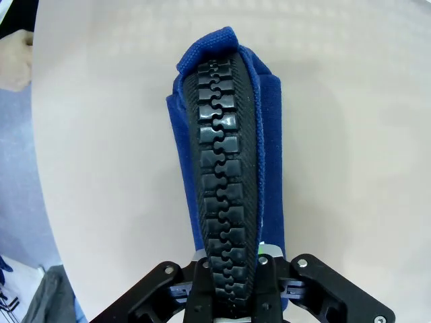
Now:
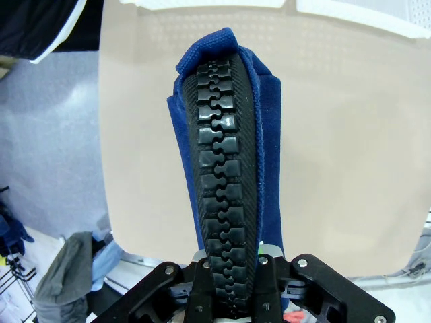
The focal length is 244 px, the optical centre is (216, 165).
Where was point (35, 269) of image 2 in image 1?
[17, 298]
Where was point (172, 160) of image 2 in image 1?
[168, 238]
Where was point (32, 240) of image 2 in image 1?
[11, 270]
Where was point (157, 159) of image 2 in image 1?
[141, 237]
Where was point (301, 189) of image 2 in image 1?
[375, 260]
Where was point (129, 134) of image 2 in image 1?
[87, 193]
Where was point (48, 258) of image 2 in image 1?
[29, 288]
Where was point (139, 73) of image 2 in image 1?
[94, 79]
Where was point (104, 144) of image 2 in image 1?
[50, 206]
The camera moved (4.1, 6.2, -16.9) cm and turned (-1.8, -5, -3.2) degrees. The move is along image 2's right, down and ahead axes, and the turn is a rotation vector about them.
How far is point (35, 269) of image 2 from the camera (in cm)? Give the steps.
In image 1: (17, 298)
Lens distortion: too large to triangulate
Depth by eye ~ 210.0 cm
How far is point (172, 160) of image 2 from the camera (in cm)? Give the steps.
In image 1: (168, 238)
Lens distortion: small
With the camera's turn undone = (168, 238) rotated by (1.8, 5, 3.2) degrees = (186, 227)
Parallax in y = 227 - 160 = 67 px
Pixels from centre = 227 - 165 = 62 px
Depth = (focal length * move down - pixels from centre * move ahead) / parallax = (244 * 6.2 - 62 * (-16.9)) / 67 = (1512.8 - (-1047.8)) / 67 = 2560.6 / 67 = 38.2 cm
